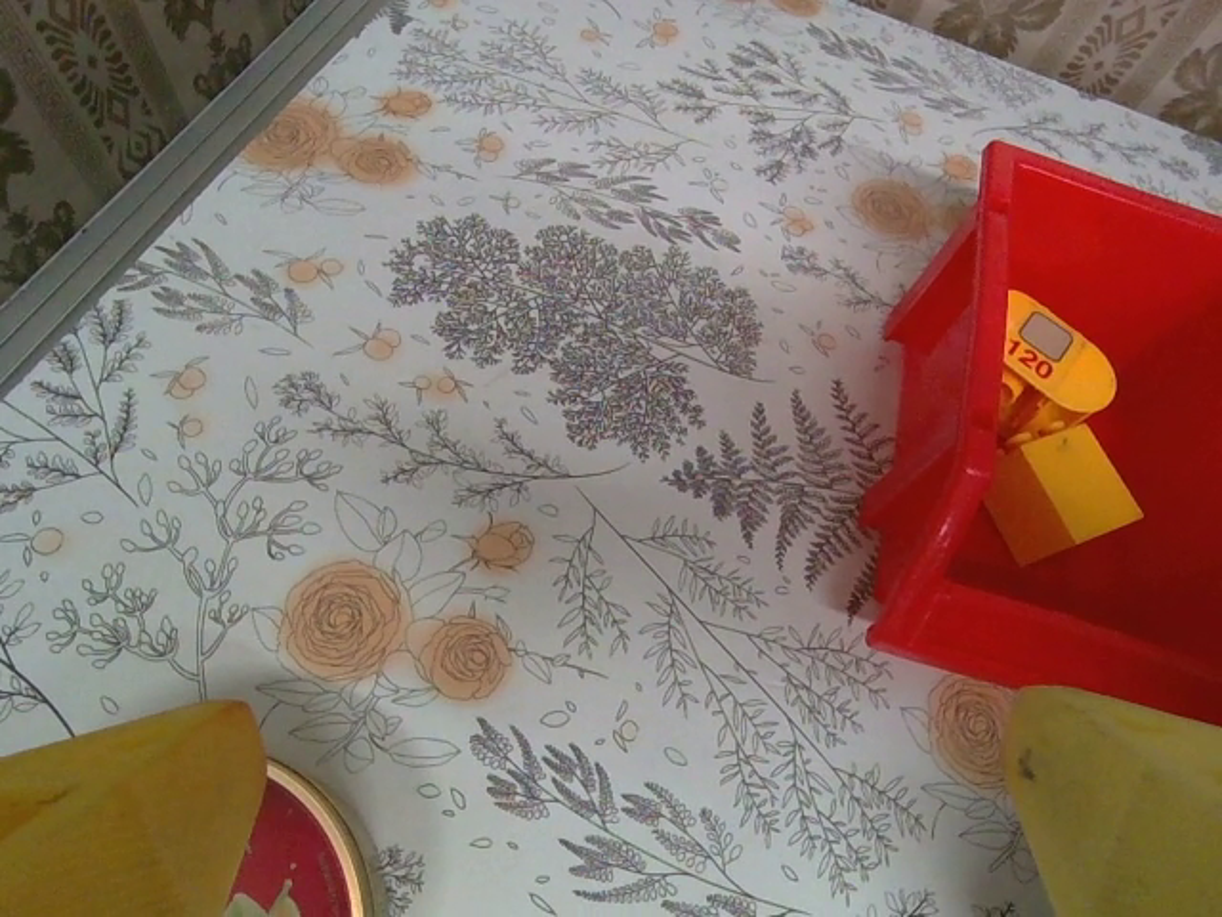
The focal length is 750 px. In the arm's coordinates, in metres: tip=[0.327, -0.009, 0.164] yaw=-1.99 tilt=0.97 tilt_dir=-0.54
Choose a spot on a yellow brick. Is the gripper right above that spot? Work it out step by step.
Yellow brick: at (1062, 491)
Where the gripper would land: (545, 811)
Offset right in the picture: about 0.174 m
Offset up in the picture: about 0.098 m
Picture right, in the arm's axes = (cos(yaw), sin(yaw)) = (cos(-1.99), sin(-1.99)) = (-0.407, -0.913)
Picture up, in the arm's axes = (-sin(yaw), cos(yaw)) = (0.913, -0.407)
Move = offset right * picture right + offset up * picture up = 0.174 * (-0.407, -0.913) + 0.098 * (0.913, -0.407) = (0.019, -0.199) m
Target = tip + move = (0.327, -0.009) + (0.019, -0.199) = (0.346, -0.208) m
Length of the move = sqrt(0.019^2 + (-0.199)^2) = 0.200 m
Lined up (within 0.02 m)? 0.200 >= 0.02, so no
